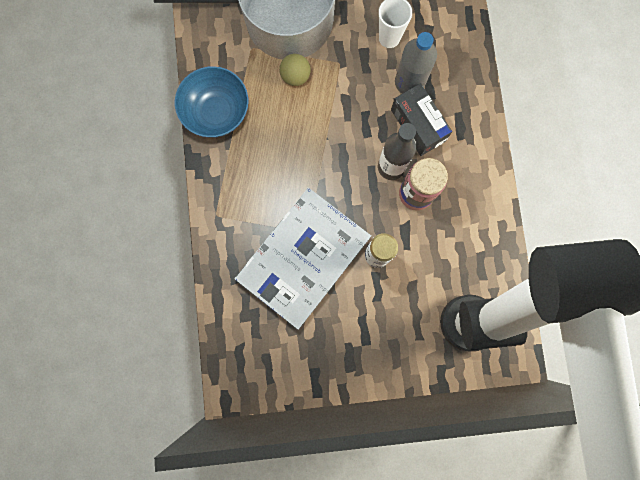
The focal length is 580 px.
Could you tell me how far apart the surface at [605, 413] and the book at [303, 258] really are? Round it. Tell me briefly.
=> 0.67 meters or so.
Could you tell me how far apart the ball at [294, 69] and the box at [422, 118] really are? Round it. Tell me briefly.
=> 0.28 meters or so.
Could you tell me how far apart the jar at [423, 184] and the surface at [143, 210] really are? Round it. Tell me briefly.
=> 1.09 meters or so.
